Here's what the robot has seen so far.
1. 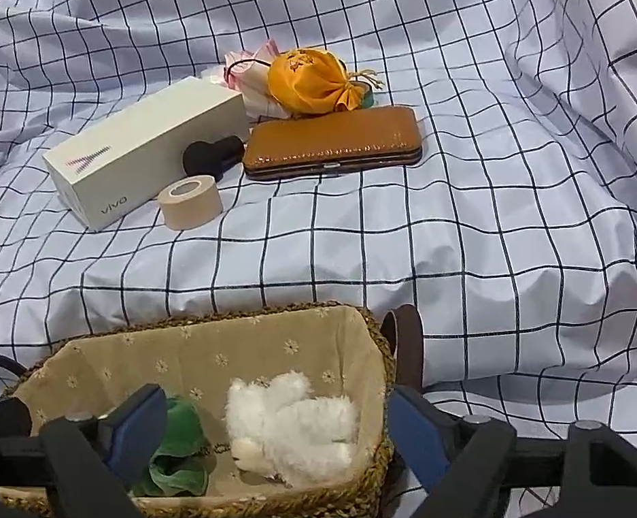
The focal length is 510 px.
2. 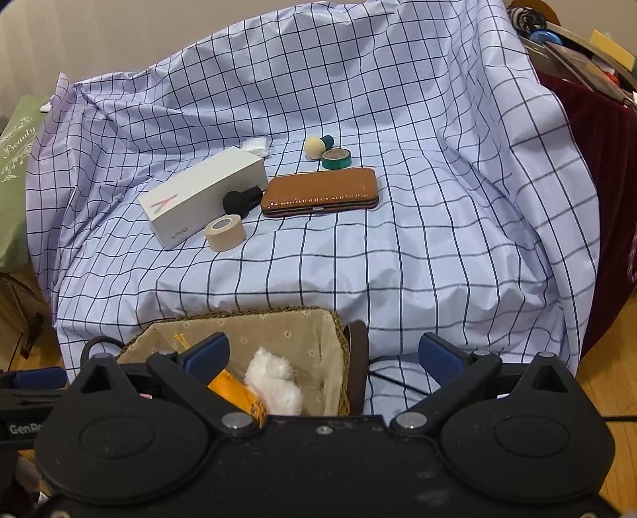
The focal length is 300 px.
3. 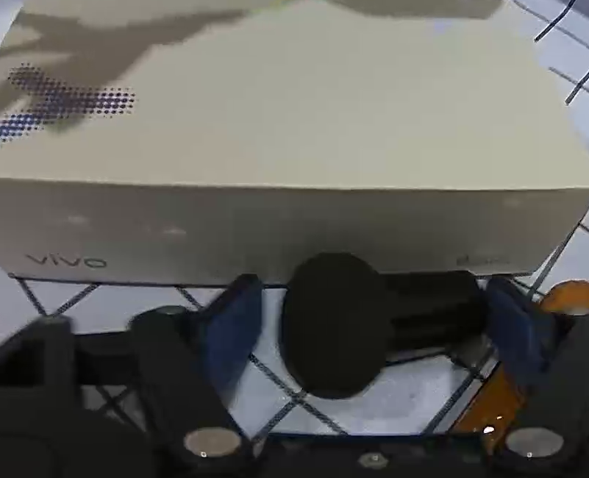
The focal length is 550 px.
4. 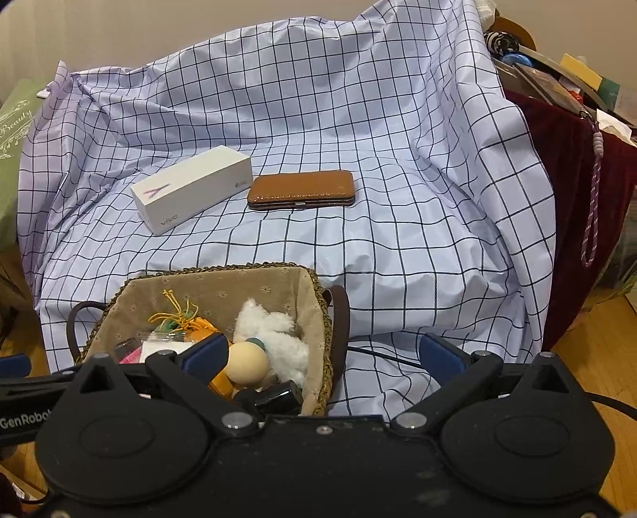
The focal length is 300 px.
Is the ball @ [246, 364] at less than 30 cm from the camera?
Yes.
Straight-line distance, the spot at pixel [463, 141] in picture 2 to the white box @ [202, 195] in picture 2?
Approximately 37.4 cm.
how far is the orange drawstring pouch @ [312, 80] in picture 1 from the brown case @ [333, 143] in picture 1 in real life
Approximately 7.0 cm.
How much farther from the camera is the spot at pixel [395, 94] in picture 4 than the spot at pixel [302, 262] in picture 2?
21.6 cm.
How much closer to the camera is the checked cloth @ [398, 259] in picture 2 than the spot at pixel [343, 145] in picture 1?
12.5 cm.
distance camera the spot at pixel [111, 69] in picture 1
Approximately 60.6 cm.
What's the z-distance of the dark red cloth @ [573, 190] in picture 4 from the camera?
Approximately 23.8 cm.
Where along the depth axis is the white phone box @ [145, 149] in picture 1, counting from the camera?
Approximately 41.3 cm.
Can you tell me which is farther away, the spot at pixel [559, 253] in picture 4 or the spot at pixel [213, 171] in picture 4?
The spot at pixel [213, 171] in picture 4.
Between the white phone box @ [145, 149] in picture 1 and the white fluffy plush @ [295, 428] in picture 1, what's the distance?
Approximately 27.3 cm.
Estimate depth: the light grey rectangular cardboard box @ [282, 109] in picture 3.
Approximately 13.5 cm.
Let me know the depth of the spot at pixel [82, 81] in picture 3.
Approximately 13.4 cm.
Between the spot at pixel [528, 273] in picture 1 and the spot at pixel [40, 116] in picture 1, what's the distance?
Approximately 61.5 cm.
